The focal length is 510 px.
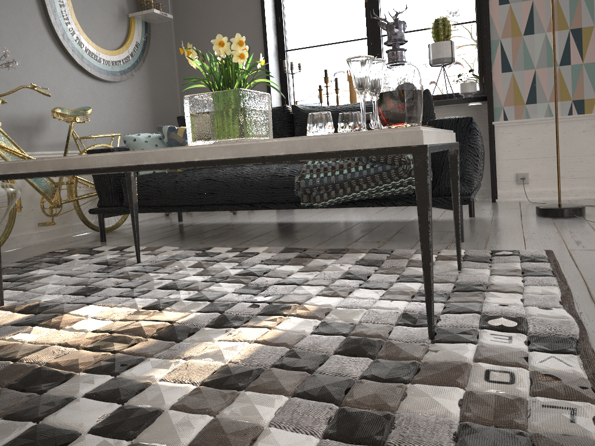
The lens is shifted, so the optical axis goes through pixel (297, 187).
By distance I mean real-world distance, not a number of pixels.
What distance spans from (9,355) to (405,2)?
35.9 m

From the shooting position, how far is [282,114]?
3.32 metres

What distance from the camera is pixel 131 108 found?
4256 millimetres

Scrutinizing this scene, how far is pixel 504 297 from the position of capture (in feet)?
4.77

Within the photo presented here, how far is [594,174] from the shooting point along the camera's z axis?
11.8 ft

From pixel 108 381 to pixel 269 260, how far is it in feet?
3.91

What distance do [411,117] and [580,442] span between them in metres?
1.09

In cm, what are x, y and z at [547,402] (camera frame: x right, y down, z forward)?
(41, 35, 85)

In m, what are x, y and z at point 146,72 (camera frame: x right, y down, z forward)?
(-1.31, -0.99, 4.44)

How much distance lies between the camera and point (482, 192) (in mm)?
4153

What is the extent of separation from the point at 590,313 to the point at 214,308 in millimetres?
1031

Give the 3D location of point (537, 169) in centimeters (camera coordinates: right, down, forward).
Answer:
(175, -13, 374)

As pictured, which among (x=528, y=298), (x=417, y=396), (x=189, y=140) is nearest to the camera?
(x=417, y=396)

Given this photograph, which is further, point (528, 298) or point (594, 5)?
point (594, 5)

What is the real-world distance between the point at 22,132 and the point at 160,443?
3.02 meters

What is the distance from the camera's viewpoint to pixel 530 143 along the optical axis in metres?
3.74

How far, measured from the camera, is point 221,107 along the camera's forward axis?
64.4 inches

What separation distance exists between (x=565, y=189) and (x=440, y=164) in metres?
1.79

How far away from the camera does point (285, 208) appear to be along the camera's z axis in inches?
108

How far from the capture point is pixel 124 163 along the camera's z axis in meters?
1.47

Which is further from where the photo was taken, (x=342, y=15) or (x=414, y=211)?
(x=342, y=15)

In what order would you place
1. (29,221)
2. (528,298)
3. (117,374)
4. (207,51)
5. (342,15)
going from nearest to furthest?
(117,374), (528,298), (29,221), (207,51), (342,15)

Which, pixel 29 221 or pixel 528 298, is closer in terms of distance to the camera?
pixel 528 298
